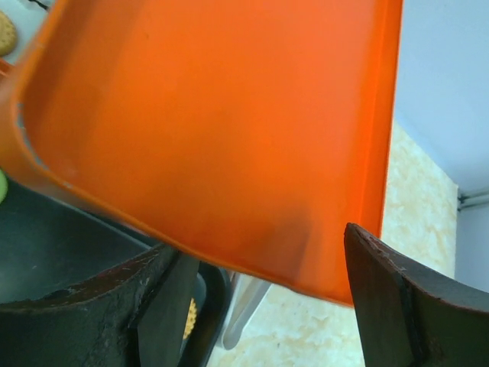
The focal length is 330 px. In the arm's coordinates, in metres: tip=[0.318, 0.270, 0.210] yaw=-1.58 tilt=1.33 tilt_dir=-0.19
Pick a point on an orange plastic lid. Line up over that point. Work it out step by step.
Orange plastic lid: pixel (230, 99)
Where the gripper would land: (267, 233)
Gap right in the image ≈ -0.029 m
Gap up in the image ≈ 0.056 m
Image right, in the arm's axes = (cos(yaw), sin(yaw)) = (cos(-1.58), sin(-1.58)) = (-0.009, -1.000)
Image up, in the arm's axes = (-sin(yaw), cos(yaw)) = (1.000, -0.009)
Move = gap right × image right + gap up × image up = -0.029 × (-0.009, -1.000) + 0.056 × (1.000, -0.009) = (0.056, 0.028) m
New position = tip + move = (0.318, 0.270) + (0.056, 0.028) = (0.374, 0.298) m
Distance to move = √(0.056² + 0.028²) = 0.063 m
Lined up already (within 0.02 m)? 0.063 ≥ 0.02, so no
